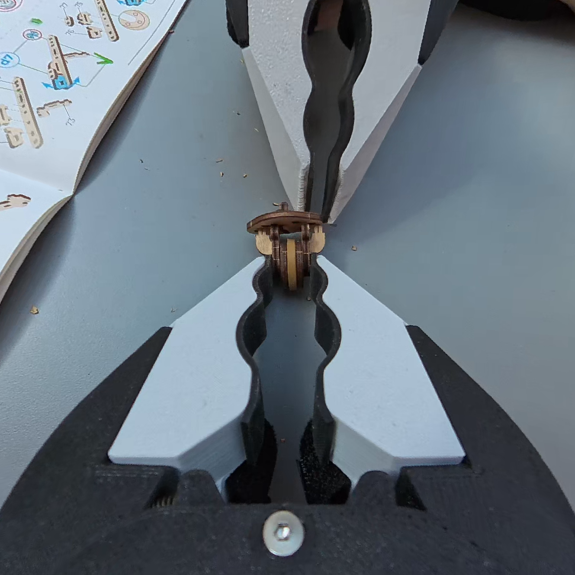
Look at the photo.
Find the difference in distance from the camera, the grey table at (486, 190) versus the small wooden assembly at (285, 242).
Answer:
approx. 0.049 meters
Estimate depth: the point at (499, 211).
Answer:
approx. 0.186 meters
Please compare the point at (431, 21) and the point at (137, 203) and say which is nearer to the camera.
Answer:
the point at (431, 21)
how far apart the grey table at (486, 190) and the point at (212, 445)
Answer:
approx. 0.192 meters
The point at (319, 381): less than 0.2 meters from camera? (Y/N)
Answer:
Y
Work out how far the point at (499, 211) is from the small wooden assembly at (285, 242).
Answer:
approx. 0.126 meters
